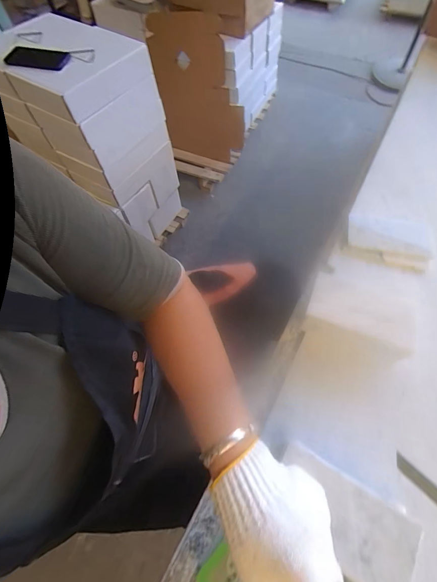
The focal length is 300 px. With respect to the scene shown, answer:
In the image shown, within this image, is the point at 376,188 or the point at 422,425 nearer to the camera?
the point at 422,425

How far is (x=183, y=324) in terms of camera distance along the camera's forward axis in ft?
1.099

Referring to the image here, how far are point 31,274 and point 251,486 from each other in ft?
0.772

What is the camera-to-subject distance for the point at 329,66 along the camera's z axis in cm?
197.6

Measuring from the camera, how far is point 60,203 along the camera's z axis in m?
0.221

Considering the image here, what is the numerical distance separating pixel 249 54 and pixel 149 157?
30.11 inches

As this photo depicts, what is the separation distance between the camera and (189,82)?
134.6 cm

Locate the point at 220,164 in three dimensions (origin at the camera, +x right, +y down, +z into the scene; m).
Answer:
(0.018, -0.689, 1.587)

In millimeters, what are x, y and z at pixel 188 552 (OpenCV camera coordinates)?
(-34, 316, 403)

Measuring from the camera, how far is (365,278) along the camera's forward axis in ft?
1.793

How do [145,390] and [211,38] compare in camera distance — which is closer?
[145,390]

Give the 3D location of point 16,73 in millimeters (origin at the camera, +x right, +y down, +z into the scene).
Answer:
(-495, -540, 742)

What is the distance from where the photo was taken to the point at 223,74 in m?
1.295

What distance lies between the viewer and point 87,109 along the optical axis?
0.778 m

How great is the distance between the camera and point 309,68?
6.461 feet

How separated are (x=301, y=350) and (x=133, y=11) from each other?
5.300ft

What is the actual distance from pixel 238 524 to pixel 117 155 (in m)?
0.947

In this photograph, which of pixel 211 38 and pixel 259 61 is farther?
pixel 259 61

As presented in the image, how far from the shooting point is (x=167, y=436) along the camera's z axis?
551 millimetres

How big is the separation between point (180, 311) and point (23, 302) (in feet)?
0.510

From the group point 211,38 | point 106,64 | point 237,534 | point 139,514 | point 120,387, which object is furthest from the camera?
point 211,38

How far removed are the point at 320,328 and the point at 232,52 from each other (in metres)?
1.298

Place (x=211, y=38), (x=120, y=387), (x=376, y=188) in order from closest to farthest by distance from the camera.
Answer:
(x=120, y=387)
(x=376, y=188)
(x=211, y=38)
